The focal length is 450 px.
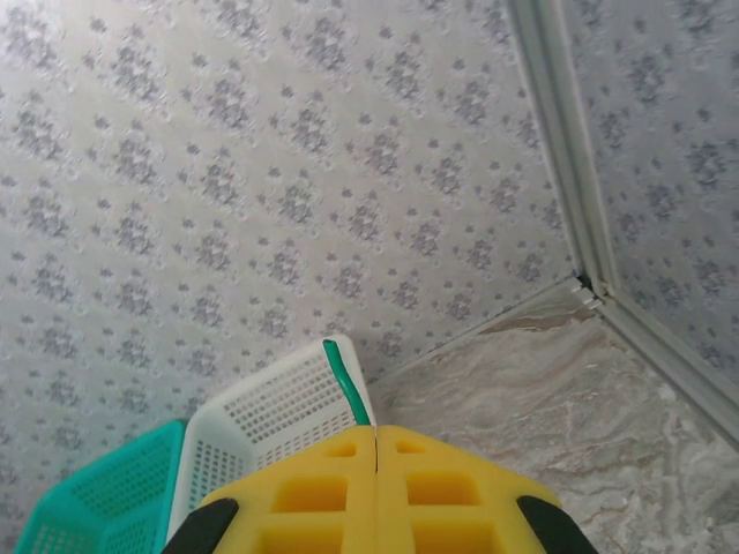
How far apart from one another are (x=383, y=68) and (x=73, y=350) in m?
0.51

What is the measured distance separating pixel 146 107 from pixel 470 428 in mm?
501

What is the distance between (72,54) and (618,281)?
69.0 centimetres

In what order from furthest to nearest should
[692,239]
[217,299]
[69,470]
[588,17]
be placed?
[69,470] > [217,299] > [692,239] > [588,17]

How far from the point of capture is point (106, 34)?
40.6 centimetres

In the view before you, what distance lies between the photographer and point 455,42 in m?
0.47

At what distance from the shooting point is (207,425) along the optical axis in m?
0.63

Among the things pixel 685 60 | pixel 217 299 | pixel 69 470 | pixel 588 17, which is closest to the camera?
pixel 685 60

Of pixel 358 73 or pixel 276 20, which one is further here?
pixel 358 73

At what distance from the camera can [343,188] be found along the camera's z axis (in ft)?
1.73

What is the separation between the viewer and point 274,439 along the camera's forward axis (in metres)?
0.66

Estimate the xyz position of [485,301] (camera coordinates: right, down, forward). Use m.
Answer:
(0.168, 0.036, 0.662)

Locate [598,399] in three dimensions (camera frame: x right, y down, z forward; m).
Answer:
(0.252, 0.136, 0.497)

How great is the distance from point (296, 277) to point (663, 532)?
17.92 inches

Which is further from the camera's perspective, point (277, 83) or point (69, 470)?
point (69, 470)

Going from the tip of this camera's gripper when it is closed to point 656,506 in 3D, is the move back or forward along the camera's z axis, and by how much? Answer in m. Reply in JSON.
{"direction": "forward", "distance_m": 0.309}

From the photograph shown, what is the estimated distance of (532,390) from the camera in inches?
21.39

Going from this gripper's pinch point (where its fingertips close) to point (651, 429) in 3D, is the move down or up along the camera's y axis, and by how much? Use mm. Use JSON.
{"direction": "down", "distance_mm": 118}

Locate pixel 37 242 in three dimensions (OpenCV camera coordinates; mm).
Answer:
(-365, -38, 489)

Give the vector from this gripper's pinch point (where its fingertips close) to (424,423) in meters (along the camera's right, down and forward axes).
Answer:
(0.068, 0.153, 0.489)

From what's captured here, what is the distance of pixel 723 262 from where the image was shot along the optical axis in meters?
0.40

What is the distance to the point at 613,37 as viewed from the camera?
1.263 feet

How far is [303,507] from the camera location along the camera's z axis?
73mm

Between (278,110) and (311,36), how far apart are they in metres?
0.08

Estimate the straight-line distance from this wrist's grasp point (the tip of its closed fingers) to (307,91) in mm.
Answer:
441

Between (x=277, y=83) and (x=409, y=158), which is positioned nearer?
(x=277, y=83)

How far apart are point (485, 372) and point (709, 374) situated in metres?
0.24
